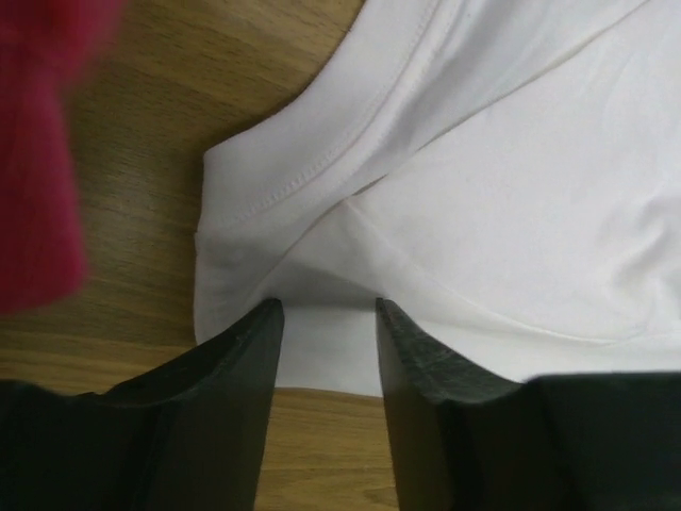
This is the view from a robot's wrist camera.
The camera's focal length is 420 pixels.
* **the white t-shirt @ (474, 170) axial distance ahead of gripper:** 3.9cm.
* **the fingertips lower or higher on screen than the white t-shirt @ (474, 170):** Lower.
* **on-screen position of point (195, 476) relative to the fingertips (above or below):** Below.
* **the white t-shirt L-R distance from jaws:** Right: 5.4cm.
